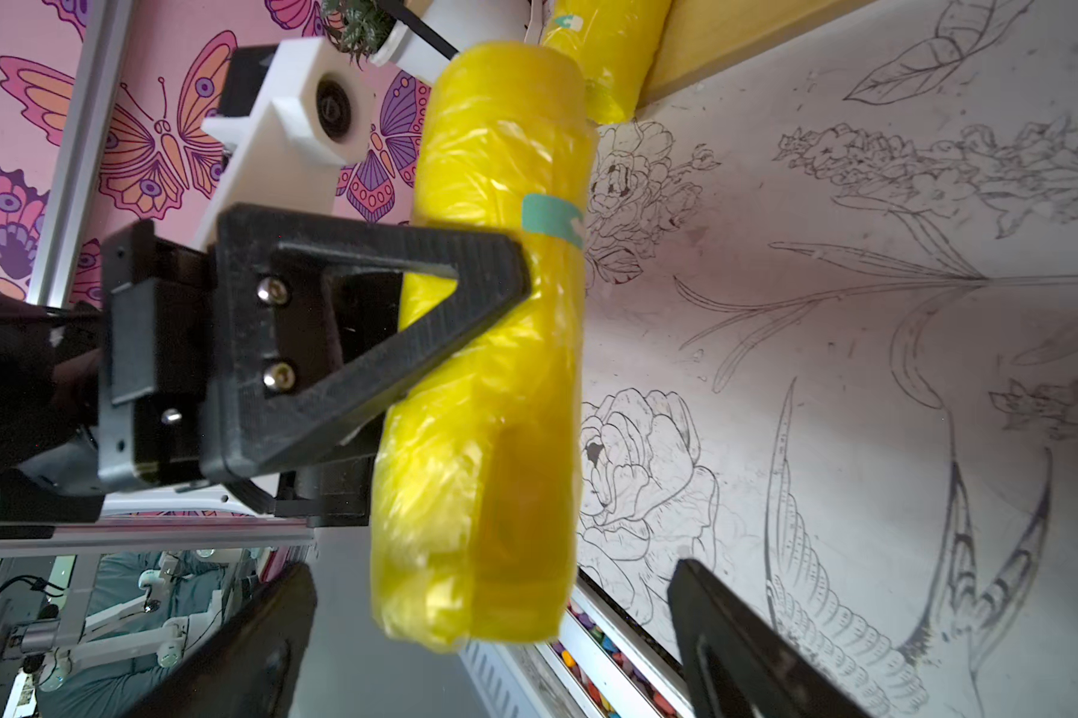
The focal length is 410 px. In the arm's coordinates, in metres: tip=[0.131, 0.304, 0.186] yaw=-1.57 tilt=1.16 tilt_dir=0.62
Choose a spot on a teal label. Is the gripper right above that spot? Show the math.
Teal label: at (550, 216)
Where the gripper would land: (492, 585)
Offset right in the image ~ 0.028 m
Offset up in the image ~ 0.079 m
Image right, in the arm's axes = (cos(yaw), sin(yaw)) = (cos(-1.57), sin(-1.57)) = (0.001, -1.000)
Image up, in the arm's axes = (-sin(yaw), cos(yaw)) = (1.000, 0.001)
Move = offset right * image right + offset up * image up = 0.028 * (0.001, -1.000) + 0.079 * (1.000, 0.001) = (0.079, -0.028) m
New position = tip + move = (0.131, 0.304) + (0.079, -0.028) = (0.210, 0.276) m
Distance to move = sqrt(0.079**2 + (-0.028)**2) = 0.084 m
Lined up (within 0.02 m)? 0.084 >= 0.02, so no
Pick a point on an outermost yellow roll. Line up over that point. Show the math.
Outermost yellow roll: at (477, 472)
Where the gripper would land: (492, 585)
Offset right in the image ~ 0.010 m (measured parallel to the ground, though from here the point appears left of the landing spot)
Offset up in the image ~ 0.022 m
Image right, in the arm's axes = (cos(yaw), sin(yaw)) = (cos(-1.57), sin(-1.57)) = (0.001, -1.000)
Image up, in the arm's axes = (-sin(yaw), cos(yaw)) = (1.000, 0.001)
Move = offset right * image right + offset up * image up = 0.010 * (0.001, -1.000) + 0.022 * (1.000, 0.001) = (0.022, -0.010) m
New position = tip + move = (0.131, 0.304) + (0.022, -0.010) = (0.153, 0.294) m
Distance to move = sqrt(0.022**2 + (-0.010)**2) = 0.024 m
Already lined up (within 0.02 m)? 0.024 >= 0.02, so no
